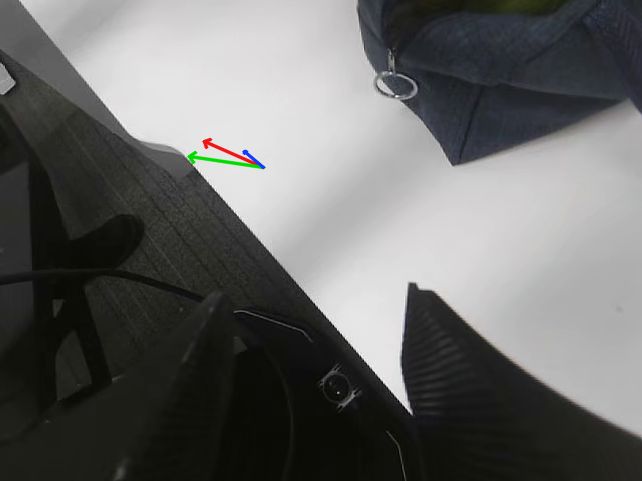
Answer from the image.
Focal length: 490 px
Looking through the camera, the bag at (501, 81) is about 27.0 cm away.
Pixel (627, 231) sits 33.1 cm from the camera.
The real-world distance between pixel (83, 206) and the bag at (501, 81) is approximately 132.7 cm.
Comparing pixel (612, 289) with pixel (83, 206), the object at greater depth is pixel (83, 206).
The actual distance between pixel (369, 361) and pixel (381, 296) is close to 4.6 cm.
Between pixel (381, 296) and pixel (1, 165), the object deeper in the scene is pixel (1, 165).
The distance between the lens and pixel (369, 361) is 34.4 cm.
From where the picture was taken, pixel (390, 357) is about 34.2 cm away.
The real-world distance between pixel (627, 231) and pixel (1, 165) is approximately 52.8 cm.
